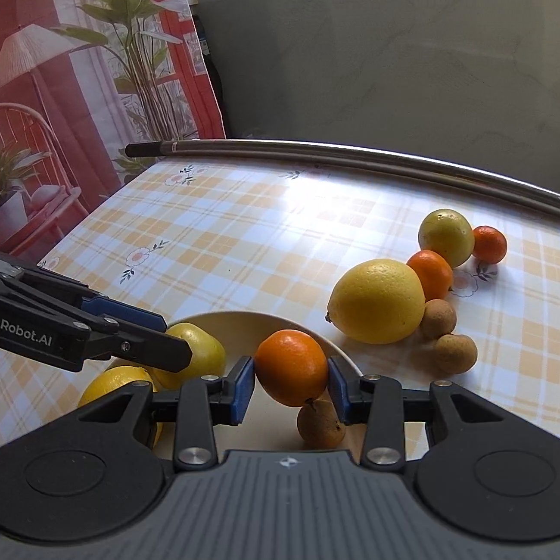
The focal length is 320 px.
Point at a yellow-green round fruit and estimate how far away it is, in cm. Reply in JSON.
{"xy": [378, 300], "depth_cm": 18.2}
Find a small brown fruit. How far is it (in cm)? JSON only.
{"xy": [454, 350], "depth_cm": 17.6}
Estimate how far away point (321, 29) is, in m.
1.027
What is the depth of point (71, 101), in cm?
56.2
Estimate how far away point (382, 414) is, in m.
0.074
